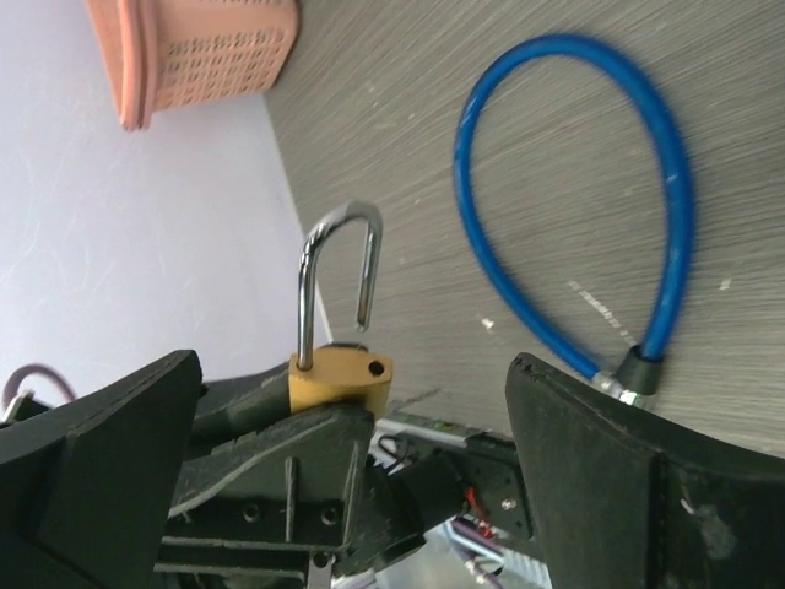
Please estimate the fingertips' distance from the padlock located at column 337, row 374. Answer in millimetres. Roughly 8 millimetres.
